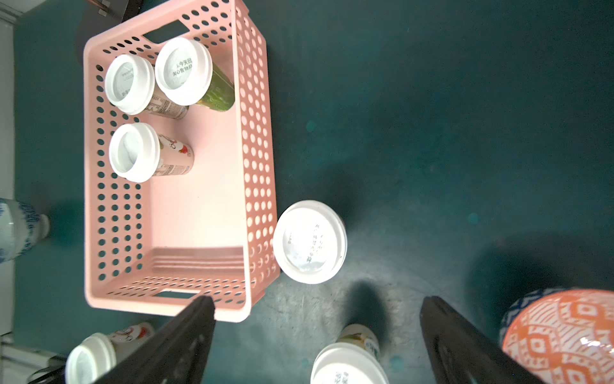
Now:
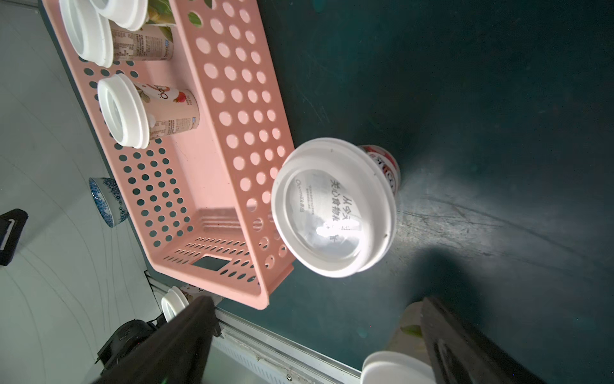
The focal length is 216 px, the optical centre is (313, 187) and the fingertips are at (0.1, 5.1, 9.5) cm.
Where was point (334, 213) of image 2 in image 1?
[312, 244]
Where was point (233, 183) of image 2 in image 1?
[245, 220]
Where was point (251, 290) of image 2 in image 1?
[233, 307]
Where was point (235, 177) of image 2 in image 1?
[246, 215]
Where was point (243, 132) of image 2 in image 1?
[253, 186]
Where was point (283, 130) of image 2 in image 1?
[272, 191]
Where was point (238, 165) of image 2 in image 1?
[248, 208]
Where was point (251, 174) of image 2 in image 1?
[253, 216]
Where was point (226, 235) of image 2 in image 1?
[181, 274]
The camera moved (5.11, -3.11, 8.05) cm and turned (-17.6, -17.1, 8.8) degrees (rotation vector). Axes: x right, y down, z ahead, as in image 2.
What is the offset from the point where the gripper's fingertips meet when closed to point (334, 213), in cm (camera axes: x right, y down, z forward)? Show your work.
Same point in image 1: (312, 244)
Lens distortion: small
Corrected for the turn = (312, 244) rotated by (17.6, 17.1, -8.8) degrees = (381, 172)
Parallax in x = 381 - 334 = 47 px
Pixels from centre = 381 - 313 = 68 px
Depth = (focal length * move right - pixels from centre * move ahead) / parallax = (216 * 5.11 - 68 * 8.05) / 47 = (1103.76 - 547.4) / 47 = 556.36 / 47 = 11.8 cm
Right of the camera = (x - centre x) * depth / focal length = (334 - 313) * 11.8 / 216 = 1.1 cm
Down from the camera = (y - centre y) * depth / focal length = (213 - 187) * 11.8 / 216 = 1.4 cm
From the fingertips = (right, down, depth) - fingertips = (1.1, 1.4, 11.8) - (0.1, 5.1, 9.5) = (1.0, -3.7, 2.3) cm
Between the fingers? no
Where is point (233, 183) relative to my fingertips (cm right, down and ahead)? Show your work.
Same point in image 1: (245, 220)
Lens distortion: small
Corrected for the turn = (245, 220) rotated by (17.6, 17.1, -8.8) degrees = (312, 158)
Parallax in x = 312 - 233 = 79 px
Pixels from centre = 312 - 313 = -1 px
Depth = (focal length * move right - pixels from centre * move ahead) / parallax = (216 * 5.11 - (-1) * 8.05) / 79 = (1103.76 - (-8.05)) / 79 = 1111.81 / 79 = 14.1 cm
Right of the camera = (x - centre x) * depth / focal length = (233 - 313) * 14.1 / 216 = -5.2 cm
Down from the camera = (y - centre y) * depth / focal length = (183 - 187) * 14.1 / 216 = -0.3 cm
From the fingertips = (right, down, depth) - fingertips = (-5.2, -0.3, 14.1) - (0.1, 5.1, 9.5) = (-5.3, -5.4, 4.6) cm
Between the fingers? no
